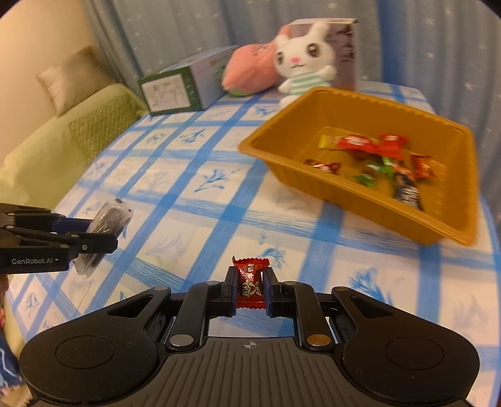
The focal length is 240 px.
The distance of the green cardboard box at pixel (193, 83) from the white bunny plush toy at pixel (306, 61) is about 28.0 cm.
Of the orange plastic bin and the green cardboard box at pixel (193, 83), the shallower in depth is the orange plastic bin.
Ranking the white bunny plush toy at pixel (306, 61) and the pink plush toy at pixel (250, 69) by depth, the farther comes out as the pink plush toy.
